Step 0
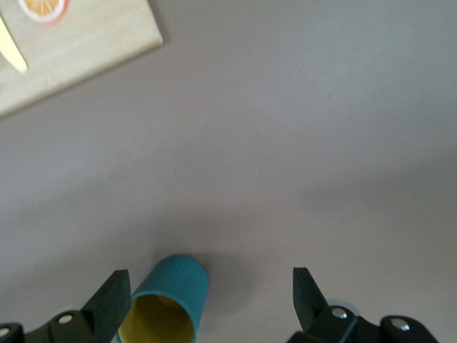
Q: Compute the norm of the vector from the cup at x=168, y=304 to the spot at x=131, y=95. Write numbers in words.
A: twenty-seven centimetres
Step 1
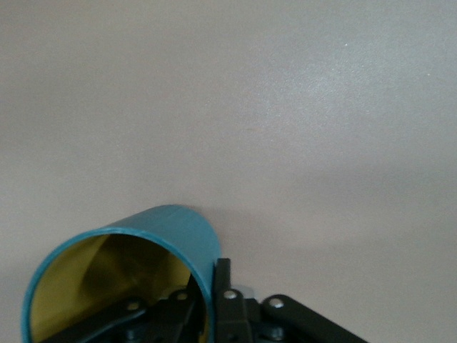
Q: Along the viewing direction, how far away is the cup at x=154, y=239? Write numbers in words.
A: twelve centimetres
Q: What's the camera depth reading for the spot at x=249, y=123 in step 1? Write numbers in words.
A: twenty-one centimetres
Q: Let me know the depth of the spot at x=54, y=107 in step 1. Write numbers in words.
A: twenty-one centimetres
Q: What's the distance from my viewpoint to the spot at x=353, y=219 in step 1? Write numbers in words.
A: twenty-one centimetres
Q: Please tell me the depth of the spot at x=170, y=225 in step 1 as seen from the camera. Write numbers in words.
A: fifteen centimetres
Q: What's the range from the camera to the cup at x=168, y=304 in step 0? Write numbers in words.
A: thirty-six centimetres
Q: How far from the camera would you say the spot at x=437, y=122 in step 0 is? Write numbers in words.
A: thirty-one centimetres
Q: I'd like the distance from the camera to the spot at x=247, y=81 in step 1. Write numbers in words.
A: twenty-one centimetres
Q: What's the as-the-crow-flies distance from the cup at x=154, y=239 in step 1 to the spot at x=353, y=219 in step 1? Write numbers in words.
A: sixteen centimetres
